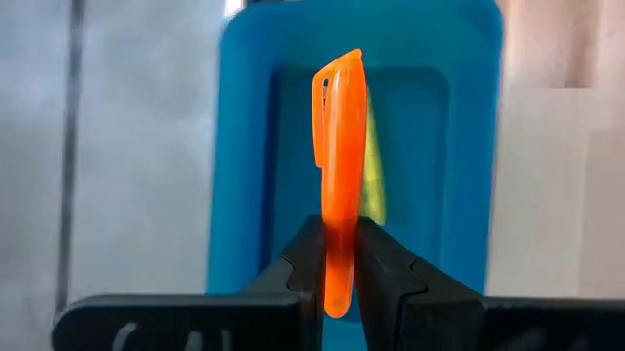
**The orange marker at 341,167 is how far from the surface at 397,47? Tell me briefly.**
Around 12.8 centimetres, point to point.

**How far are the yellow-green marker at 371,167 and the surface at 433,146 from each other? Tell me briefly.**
Estimated: 4.0 centimetres.

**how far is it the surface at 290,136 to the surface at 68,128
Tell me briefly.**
Looks like 21.4 centimetres.

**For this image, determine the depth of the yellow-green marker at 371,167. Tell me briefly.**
The depth is 19.5 centimetres.

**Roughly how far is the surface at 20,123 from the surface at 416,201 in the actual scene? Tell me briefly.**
It comes to 36.3 centimetres.

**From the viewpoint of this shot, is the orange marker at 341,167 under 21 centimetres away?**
yes

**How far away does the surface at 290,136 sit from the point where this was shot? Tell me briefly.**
21.9 centimetres or so.

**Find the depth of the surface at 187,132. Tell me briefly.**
Roughly 24.5 centimetres.

